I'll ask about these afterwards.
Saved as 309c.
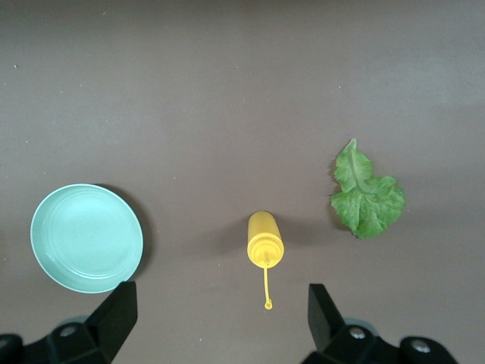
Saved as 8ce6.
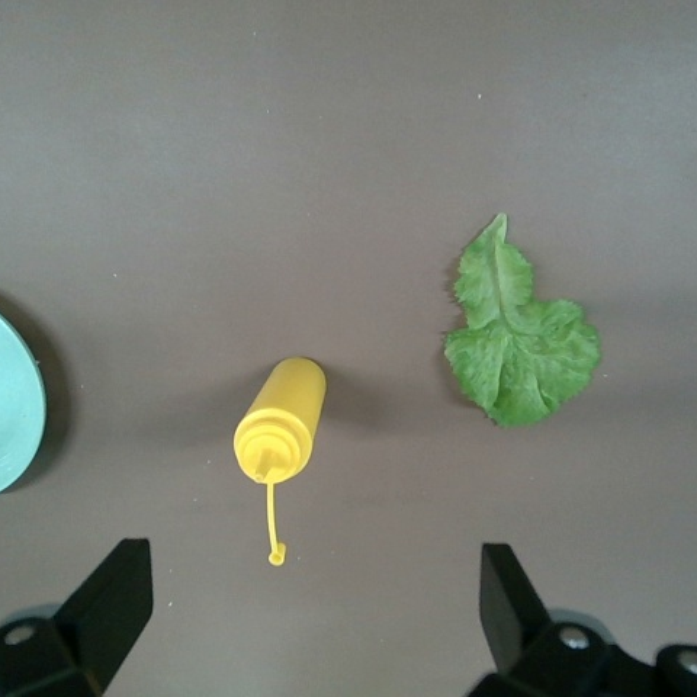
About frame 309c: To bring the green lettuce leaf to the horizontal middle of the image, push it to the left.
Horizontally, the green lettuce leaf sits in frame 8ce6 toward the right.
